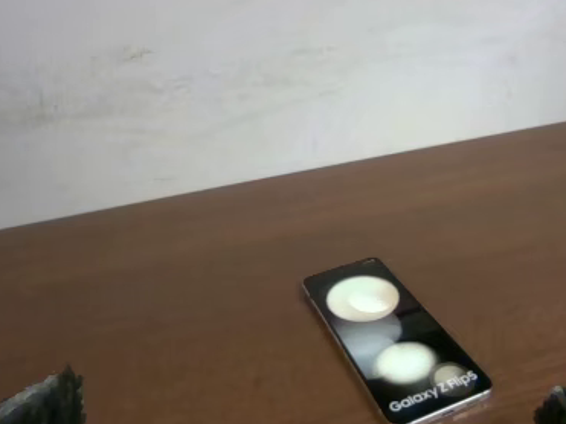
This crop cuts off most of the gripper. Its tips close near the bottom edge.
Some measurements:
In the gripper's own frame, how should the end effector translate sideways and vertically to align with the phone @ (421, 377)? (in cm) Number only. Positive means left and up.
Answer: -7, -15
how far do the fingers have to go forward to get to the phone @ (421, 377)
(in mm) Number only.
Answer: 172
